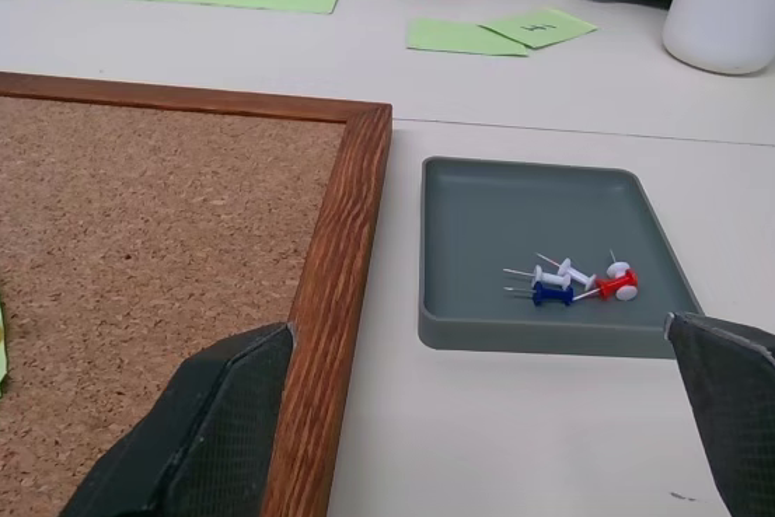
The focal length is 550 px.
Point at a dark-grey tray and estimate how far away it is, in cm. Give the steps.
Position in the image: (494, 215)
Edge pixels: (421, 252), (677, 262)
Span in the image = √((677 - 421)² + (262 - 252)²) = 256 px
True span ≈ 9.5 cm
Depth = focal length · true span / span in the image = 550 · 9.5 / 256 = 20.4 cm
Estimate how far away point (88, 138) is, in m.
0.22
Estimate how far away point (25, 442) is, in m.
0.13
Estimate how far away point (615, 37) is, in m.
0.40
